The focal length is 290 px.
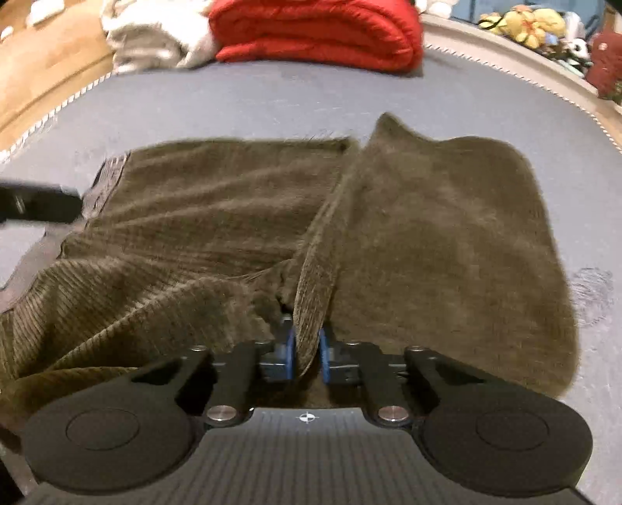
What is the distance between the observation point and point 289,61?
61.5cm

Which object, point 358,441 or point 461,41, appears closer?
point 358,441

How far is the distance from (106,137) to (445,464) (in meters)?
0.678

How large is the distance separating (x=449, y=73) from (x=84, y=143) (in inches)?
35.25

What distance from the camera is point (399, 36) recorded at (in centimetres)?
48.3

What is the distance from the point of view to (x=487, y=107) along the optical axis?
43.8cm

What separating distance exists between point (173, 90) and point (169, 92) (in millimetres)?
13

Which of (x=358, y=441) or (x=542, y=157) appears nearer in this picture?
(x=358, y=441)

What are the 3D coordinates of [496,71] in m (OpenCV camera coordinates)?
(0.600, -0.624, 0.634)

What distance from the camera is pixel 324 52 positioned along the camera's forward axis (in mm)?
583

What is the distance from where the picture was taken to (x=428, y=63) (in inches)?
24.00

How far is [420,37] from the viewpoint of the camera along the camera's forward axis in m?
0.495

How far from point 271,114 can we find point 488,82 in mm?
599

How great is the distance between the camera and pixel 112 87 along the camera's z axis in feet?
2.450

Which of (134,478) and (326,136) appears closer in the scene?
(134,478)

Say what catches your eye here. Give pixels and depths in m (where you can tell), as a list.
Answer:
- waistband (107, 183): 0.262 m
- pants (315, 280)

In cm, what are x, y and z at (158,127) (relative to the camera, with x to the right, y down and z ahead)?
(-27.5, -24.7, 43.0)

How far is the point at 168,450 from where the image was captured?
42mm
